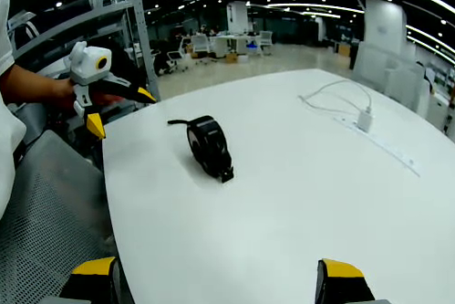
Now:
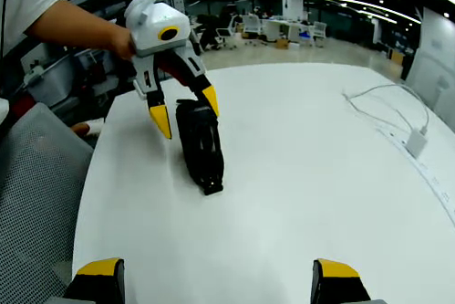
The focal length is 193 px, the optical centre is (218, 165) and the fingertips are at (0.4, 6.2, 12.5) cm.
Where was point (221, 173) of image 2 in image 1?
[230, 166]
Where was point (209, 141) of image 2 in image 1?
[221, 143]
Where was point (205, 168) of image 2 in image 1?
[219, 163]
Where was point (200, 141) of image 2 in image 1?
[217, 144]
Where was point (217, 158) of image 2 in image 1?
[226, 155]
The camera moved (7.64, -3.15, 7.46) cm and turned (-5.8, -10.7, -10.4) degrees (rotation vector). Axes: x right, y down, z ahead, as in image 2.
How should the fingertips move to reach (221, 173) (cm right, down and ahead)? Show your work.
In image 1: (230, 166)
Lens distortion: small
Corrected for the turn = (230, 166) rotated by (5.8, 10.7, 10.4) degrees = (268, 152)
Disparity in x = 268 - 221 = 47 px
Pixels from centre = 268 - 218 = 50 px
Depth = (focal length * move right - pixels from centre * move ahead) / disparity = (193 * 7.64 - 50 * 7.46) / 47 = (1474.52 - 373) / 47 = 1101.52 / 47 = 23.4 cm
Right of the camera = (x - centre x) * depth / focal length = (221 - 218) * 23.4 / 193 = 0.4 cm
Down from the camera = (y - centre y) * depth / focal length = (173 - 165) * 23.4 / 193 = 1.0 cm
From the fingertips = (right, down, depth) - fingertips = (0.4, 1.0, 23.4) - (0.4, 6.2, 12.5) = (0.0, -5.2, 10.9) cm
Would closing now pinch that exact spot? no
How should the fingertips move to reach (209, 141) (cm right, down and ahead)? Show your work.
In image 1: (221, 143)
Lens distortion: small
Corrected for the turn = (221, 143) rotated by (5.8, 10.7, 10.4) degrees = (264, 127)
Disparity in x = 264 - 209 = 55 px
Pixels from centre = 264 - 218 = 46 px
Depth = (focal length * move right - pixels from centre * move ahead) / disparity = (193 * 7.64 - 46 * 7.46) / 55 = (1474.52 - 343.16) / 55 = 1131.36 / 55 = 20.6 cm
Right of the camera = (x - centre x) * depth / focal length = (209 - 218) * 20.6 / 193 = -1.0 cm
Down from the camera = (y - centre y) * depth / focal length = (141 - 165) * 20.6 / 193 = -2.6 cm
From the fingertips = (right, down, depth) - fingertips = (-1.0, -2.6, 20.6) - (0.4, 6.2, 12.5) = (-1.4, -8.8, 8.1) cm
Would closing now pinch that exact spot? no
